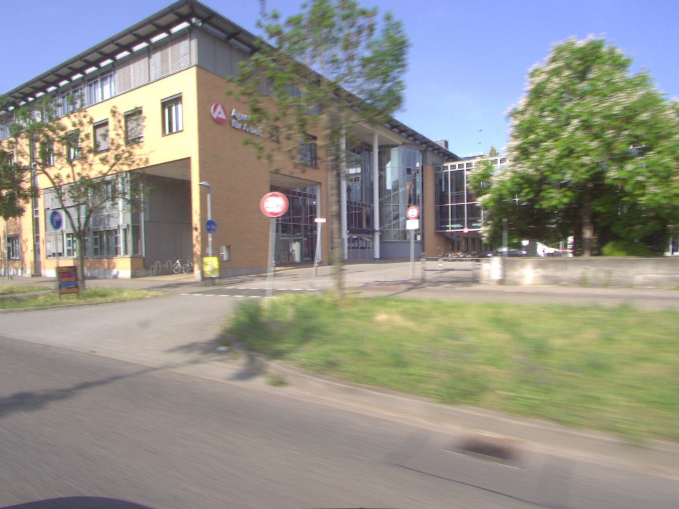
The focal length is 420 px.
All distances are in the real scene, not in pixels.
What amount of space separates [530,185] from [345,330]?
12.9 metres

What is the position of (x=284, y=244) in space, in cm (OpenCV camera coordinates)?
(-444, -75, 3410)

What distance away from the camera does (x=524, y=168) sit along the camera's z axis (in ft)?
53.2

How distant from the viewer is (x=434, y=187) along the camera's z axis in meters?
51.2

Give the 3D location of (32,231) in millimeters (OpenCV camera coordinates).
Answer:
(-24640, -1773, 34337)

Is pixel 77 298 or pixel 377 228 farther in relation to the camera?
pixel 377 228

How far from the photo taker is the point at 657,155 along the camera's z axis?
1293 centimetres

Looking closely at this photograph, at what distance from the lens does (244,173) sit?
25.4 meters

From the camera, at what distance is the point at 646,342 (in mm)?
5820

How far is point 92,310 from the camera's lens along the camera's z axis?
1244 centimetres

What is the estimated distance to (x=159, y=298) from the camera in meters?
14.6

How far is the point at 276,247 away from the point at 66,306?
20.3 metres

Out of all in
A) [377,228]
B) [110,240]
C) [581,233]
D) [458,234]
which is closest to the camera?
[581,233]

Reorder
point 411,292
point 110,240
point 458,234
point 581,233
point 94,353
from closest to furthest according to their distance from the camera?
point 94,353 → point 411,292 → point 581,233 → point 110,240 → point 458,234

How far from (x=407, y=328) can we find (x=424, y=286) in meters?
7.21

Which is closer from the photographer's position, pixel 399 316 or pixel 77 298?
pixel 399 316

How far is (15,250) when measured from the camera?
37.4 meters

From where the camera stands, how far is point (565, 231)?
20389mm

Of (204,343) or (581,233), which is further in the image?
(581,233)

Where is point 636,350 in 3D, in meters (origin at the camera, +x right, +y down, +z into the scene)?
(4.00, 1.24, 5.47)

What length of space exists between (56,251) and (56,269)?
1296 millimetres

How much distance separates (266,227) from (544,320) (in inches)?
839

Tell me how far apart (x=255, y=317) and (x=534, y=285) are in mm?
9794
